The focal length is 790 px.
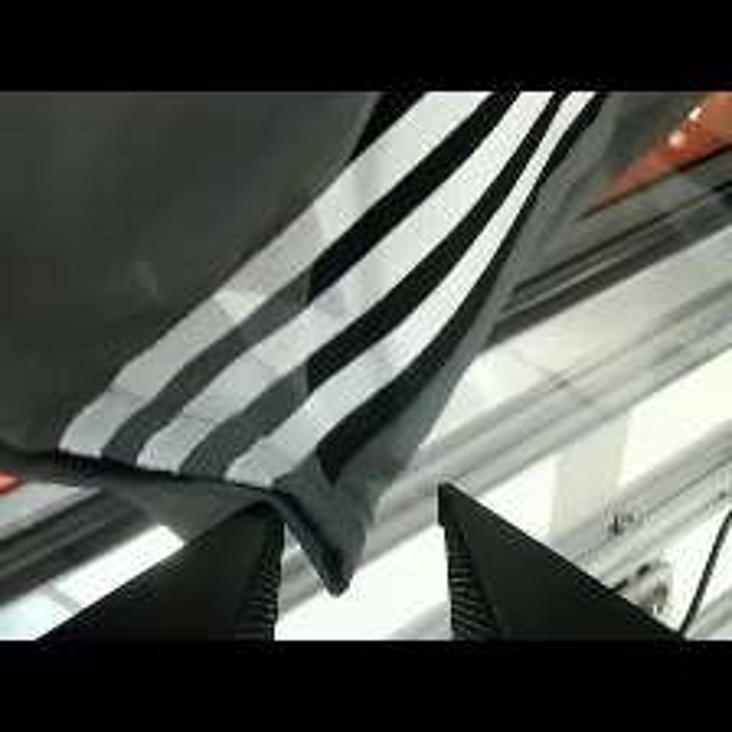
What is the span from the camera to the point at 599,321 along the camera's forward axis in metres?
0.281

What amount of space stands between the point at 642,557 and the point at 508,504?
0.102 metres

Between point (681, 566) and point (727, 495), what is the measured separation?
0.041 m

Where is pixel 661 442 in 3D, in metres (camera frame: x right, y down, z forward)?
(0.134, 0.027, 0.328)

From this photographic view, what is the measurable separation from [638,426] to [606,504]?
0.121 ft

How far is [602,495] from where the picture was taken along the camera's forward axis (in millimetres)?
325

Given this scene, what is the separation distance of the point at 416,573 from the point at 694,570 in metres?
0.175

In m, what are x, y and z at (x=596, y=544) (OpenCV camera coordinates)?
(0.110, 0.071, 0.338)

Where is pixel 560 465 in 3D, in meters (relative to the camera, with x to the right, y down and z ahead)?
(0.085, 0.034, 0.304)

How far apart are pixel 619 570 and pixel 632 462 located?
60 millimetres

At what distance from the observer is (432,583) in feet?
0.976

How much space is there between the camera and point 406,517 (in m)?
0.276

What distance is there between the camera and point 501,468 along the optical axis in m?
0.289

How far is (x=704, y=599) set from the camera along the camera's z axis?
0.402 meters

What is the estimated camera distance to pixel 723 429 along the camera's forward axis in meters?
0.346

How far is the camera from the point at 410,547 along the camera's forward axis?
283mm

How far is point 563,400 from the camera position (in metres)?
0.289

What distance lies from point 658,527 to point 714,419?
55 mm
